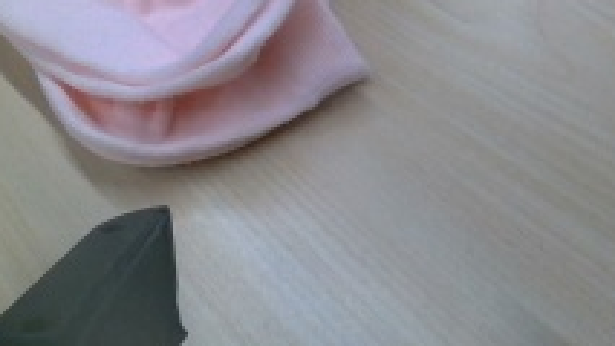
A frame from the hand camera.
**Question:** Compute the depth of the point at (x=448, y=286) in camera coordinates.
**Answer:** 12.7 centimetres, roughly.

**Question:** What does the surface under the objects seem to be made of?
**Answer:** Light wood or wood-look laminate

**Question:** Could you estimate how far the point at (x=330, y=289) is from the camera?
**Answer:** About 12.9 centimetres.

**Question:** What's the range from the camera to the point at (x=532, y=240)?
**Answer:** 13.1 centimetres, roughly.

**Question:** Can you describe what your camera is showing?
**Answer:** A folded pink fabric item lies on a pale wood-grain surface, with a dark grey-green pointed shape at the lower left.

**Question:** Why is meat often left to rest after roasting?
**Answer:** Resting helps the meat hold on to its juices when it is cut.

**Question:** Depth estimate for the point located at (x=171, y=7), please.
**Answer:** The depth is 17.0 centimetres.

